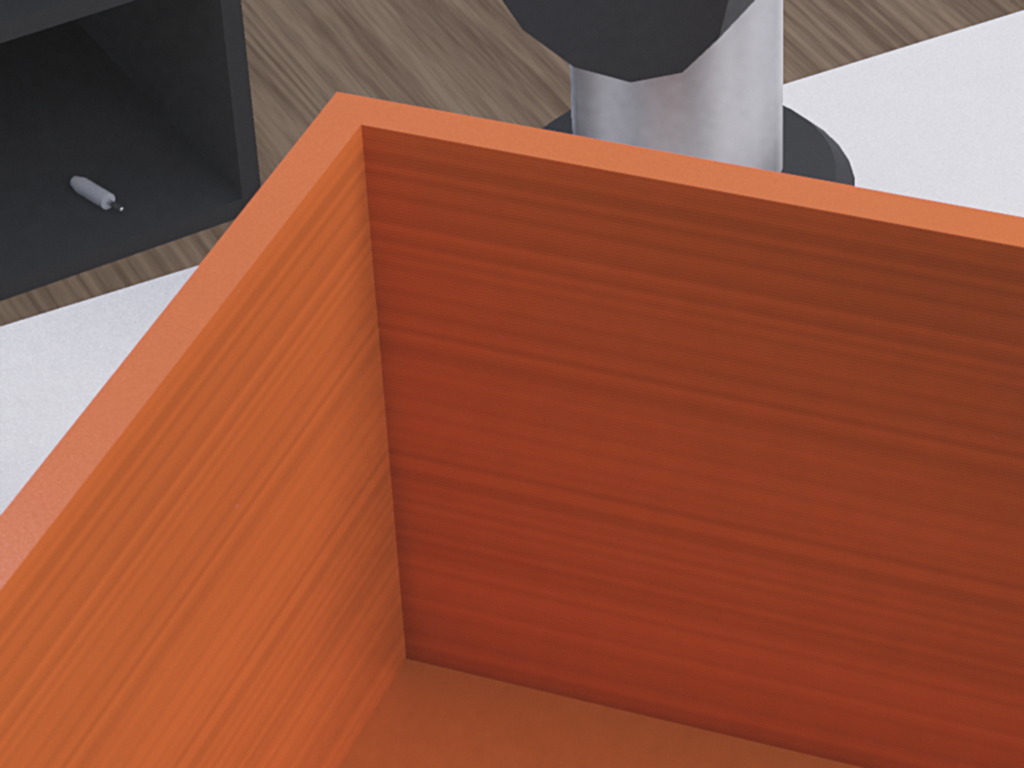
1. What is the distance between the camera and pixel (694, 421)?
A: 575 mm
B: 1156 mm
A
2. Tell me how far into the scene pixel (232, 130) sits, measured from the camera.
A: 6966 mm
B: 3771 mm
C: 1105 mm
D: 2041 mm
D
3. Which is closer: pixel (26, 455), pixel (752, 223)?
A: pixel (752, 223)
B: pixel (26, 455)
A
4. What depth would a depth sensor at the camera report for pixel (874, 626)?
A: 587 mm
B: 56 mm
C: 268 mm
D: 123 mm
A
5. Find the distance between pixel (539, 367) and the camera.
A: 276 mm
B: 190 mm
C: 400 mm
D: 581 mm
D
